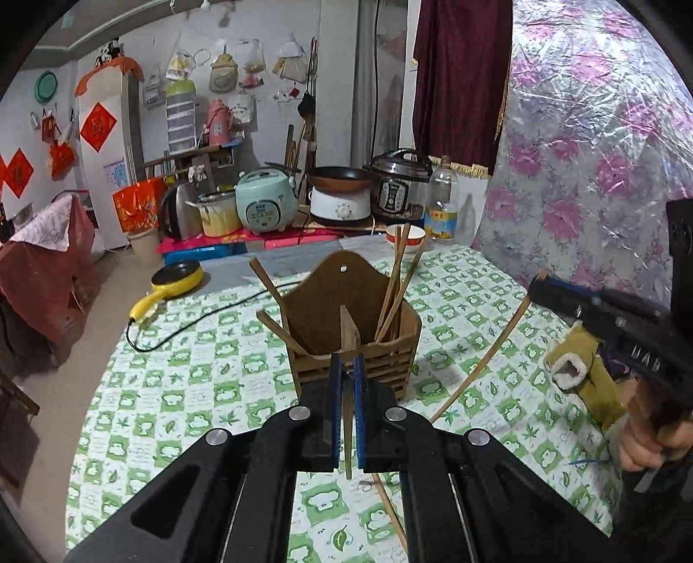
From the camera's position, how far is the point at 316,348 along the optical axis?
32.6cm

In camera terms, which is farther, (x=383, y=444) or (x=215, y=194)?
(x=215, y=194)

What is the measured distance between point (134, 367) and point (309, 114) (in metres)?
2.248

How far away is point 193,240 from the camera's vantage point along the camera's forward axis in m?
0.876

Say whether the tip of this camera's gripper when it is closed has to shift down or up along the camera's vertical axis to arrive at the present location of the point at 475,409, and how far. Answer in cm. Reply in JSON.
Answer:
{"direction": "down", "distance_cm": 12.5}

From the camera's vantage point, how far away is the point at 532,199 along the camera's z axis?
0.556m

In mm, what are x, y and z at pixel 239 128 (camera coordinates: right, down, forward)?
(-892, -1365, 1743)

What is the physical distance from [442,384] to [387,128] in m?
2.325

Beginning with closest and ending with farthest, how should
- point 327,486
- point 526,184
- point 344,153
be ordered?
1. point 327,486
2. point 526,184
3. point 344,153

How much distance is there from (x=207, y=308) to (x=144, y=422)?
0.297 metres

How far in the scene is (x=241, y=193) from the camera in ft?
2.603

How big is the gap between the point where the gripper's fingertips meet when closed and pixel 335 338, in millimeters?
199

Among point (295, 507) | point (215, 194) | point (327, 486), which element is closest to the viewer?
point (295, 507)

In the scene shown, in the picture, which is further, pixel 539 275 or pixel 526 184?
pixel 526 184

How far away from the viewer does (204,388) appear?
0.342 meters

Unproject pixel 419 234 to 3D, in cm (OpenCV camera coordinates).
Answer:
(21.0, -17.8, 75.6)

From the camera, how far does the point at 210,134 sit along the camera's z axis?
1524mm

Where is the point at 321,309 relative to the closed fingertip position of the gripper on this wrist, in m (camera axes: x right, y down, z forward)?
(-0.030, -0.019, 0.172)

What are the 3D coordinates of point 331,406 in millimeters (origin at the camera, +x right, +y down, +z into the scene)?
(-5, 37, 85)

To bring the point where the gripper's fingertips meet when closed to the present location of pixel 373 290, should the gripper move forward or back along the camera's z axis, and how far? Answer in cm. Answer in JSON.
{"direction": "forward", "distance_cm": 18.1}

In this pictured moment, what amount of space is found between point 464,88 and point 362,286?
0.888 metres

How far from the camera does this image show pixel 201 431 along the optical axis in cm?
27.9

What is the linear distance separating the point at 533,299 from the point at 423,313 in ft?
1.202

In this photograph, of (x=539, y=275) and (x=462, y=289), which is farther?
(x=462, y=289)

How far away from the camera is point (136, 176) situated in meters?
1.531

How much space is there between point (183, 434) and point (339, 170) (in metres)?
1.001

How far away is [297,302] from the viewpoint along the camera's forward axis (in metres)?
0.289
